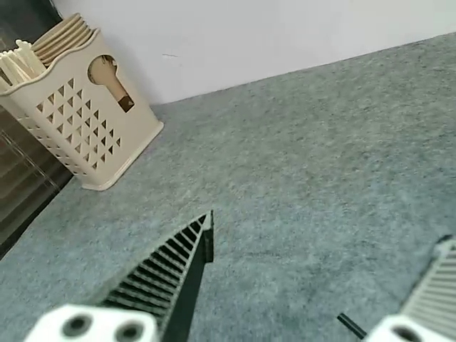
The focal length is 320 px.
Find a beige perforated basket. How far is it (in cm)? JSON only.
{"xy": [79, 107], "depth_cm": 38.2}
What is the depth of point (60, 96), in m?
0.36
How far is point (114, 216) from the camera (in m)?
0.36
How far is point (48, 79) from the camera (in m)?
0.35
